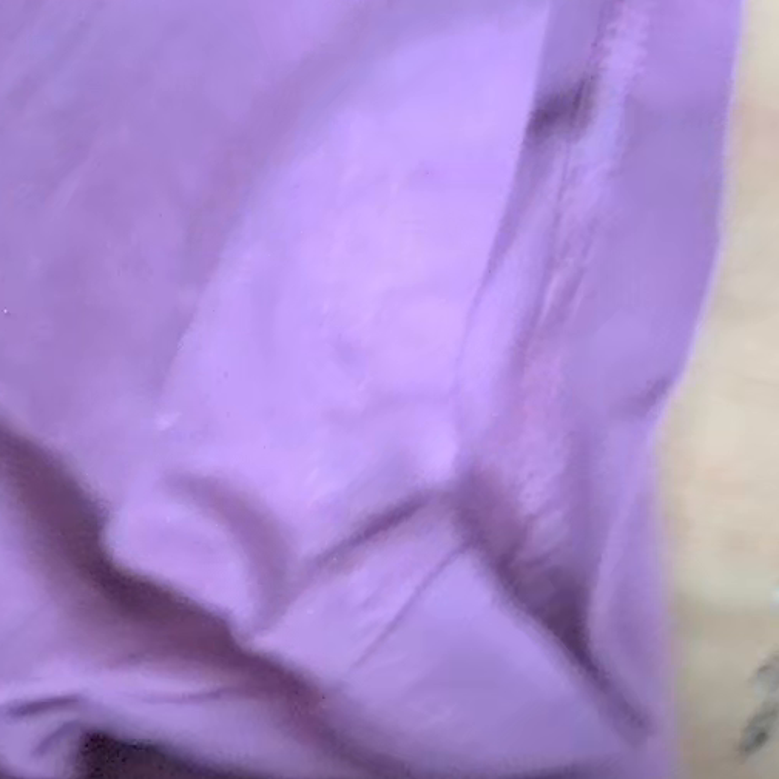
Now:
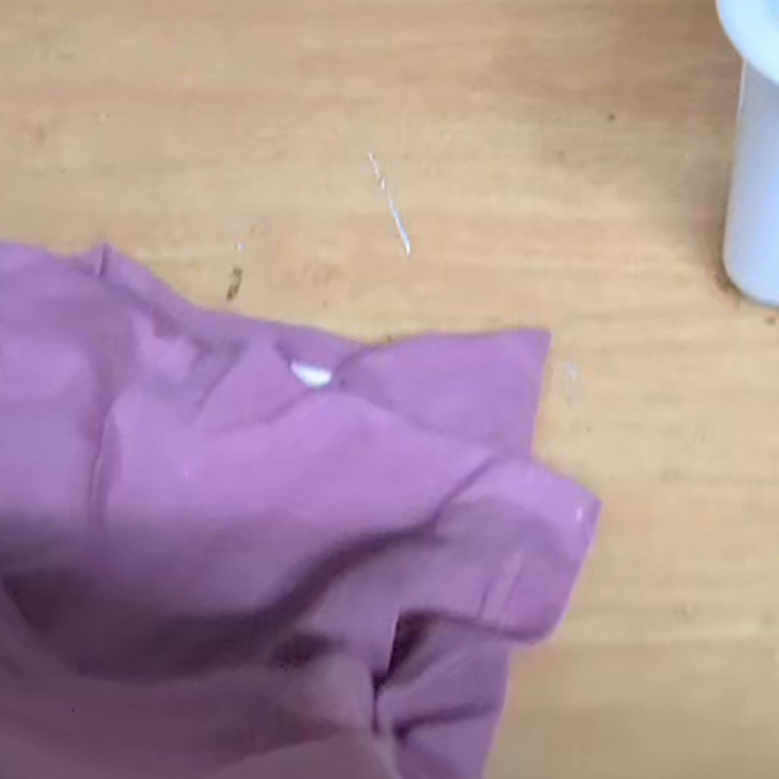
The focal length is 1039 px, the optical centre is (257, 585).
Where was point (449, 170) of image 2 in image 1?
out of view
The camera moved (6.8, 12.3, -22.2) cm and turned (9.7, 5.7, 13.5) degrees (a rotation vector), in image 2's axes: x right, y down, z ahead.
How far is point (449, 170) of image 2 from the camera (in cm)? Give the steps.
In image 1: out of view, so can't triangulate
Depth ~ 39.2 cm
